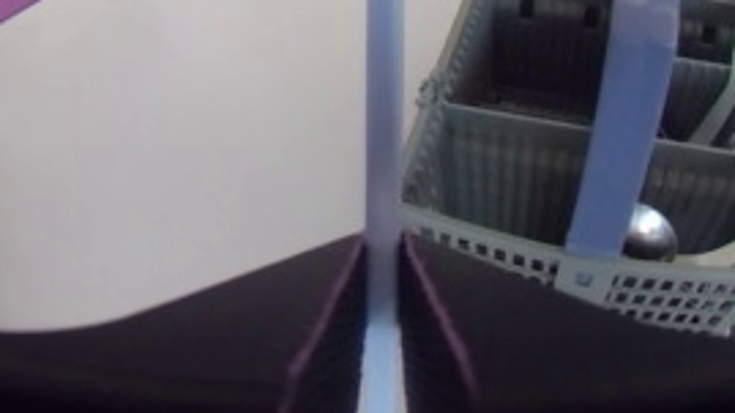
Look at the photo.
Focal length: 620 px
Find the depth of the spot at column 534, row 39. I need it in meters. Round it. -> The depth is 0.32m.
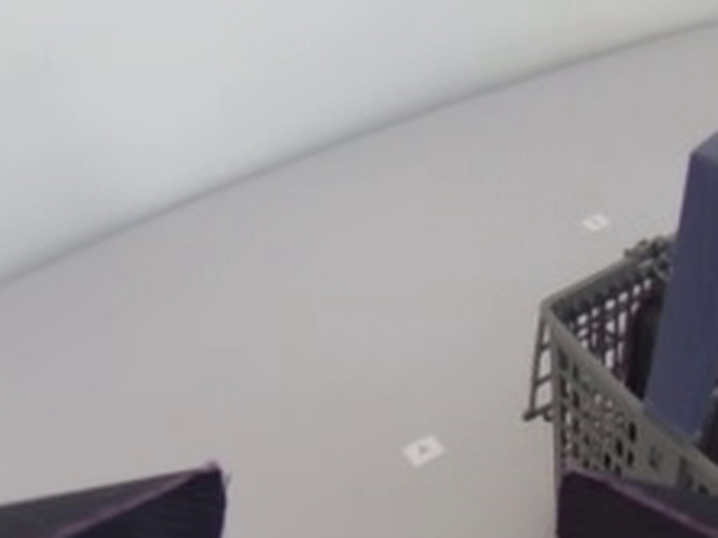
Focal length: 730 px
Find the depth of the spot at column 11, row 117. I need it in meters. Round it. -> The depth is 0.57m.
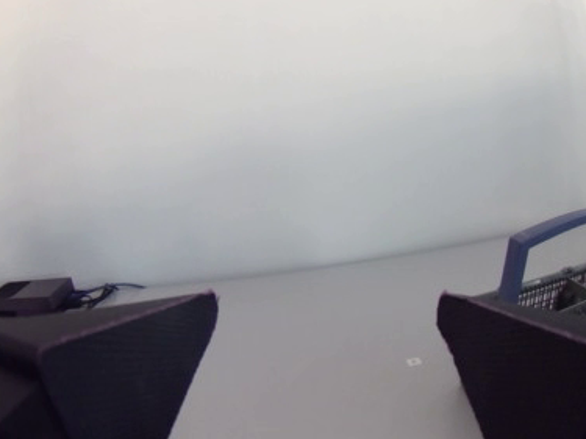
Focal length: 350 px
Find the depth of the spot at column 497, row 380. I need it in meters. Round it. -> The depth is 0.07m.
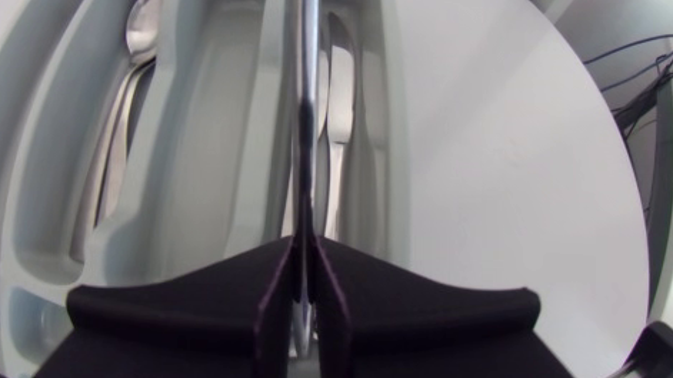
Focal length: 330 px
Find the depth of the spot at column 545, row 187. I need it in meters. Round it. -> The depth is 0.20m.
